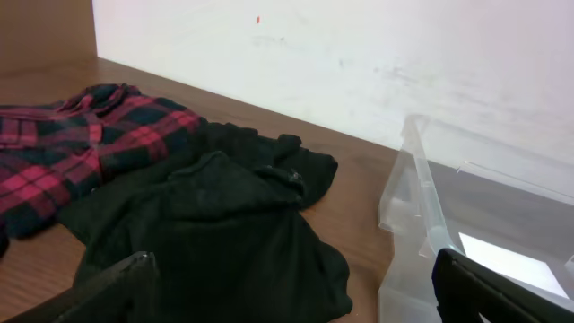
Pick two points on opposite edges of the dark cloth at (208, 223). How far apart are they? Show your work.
True size ≈ 22.4 cm
Endpoints: (62, 223), (306, 223)
Size in pixels = 306 − 62 = 244 px
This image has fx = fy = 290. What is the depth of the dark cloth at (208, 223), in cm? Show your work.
Depth = focal length × true size / size in pixels = 290 × 22.4 / 244 = 26.6 cm
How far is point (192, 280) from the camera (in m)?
0.223
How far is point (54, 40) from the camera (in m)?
0.549
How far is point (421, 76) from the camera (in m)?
0.539
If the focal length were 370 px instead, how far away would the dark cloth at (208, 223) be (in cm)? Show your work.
Depth = focal length × true size / size in pixels = 370 × 22.4 / 244 = 34.0 cm
